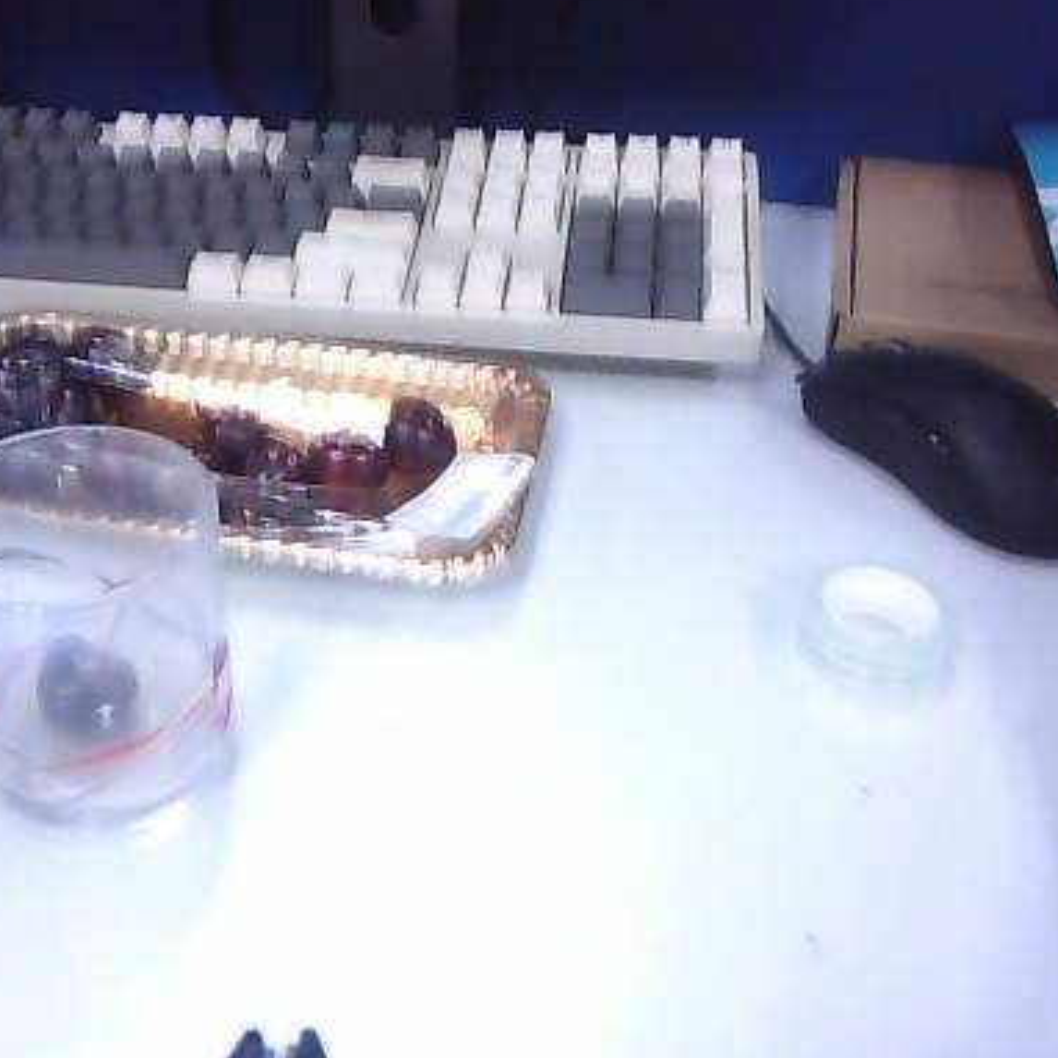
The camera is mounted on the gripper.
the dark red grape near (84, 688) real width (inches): 1
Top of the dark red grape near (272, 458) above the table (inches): 1
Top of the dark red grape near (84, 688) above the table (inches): 3
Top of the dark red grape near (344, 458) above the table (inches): 1
